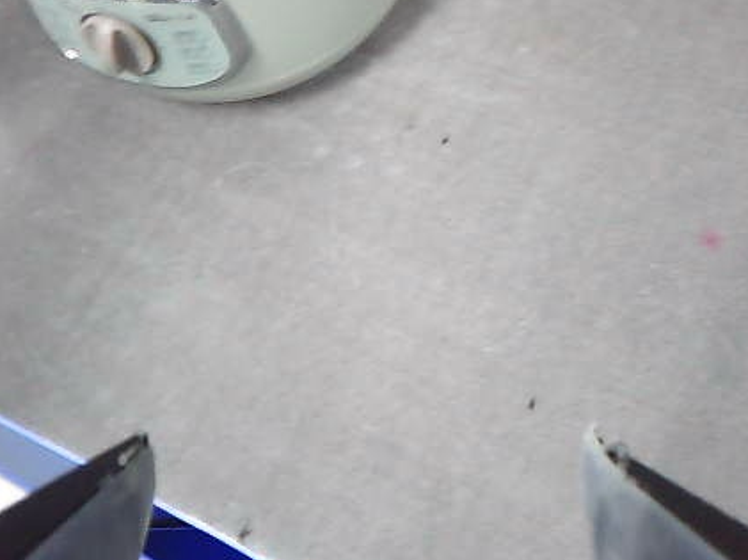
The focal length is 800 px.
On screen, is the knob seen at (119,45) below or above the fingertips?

above

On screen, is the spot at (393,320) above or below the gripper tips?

above

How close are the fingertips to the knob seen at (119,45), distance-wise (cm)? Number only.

34.5

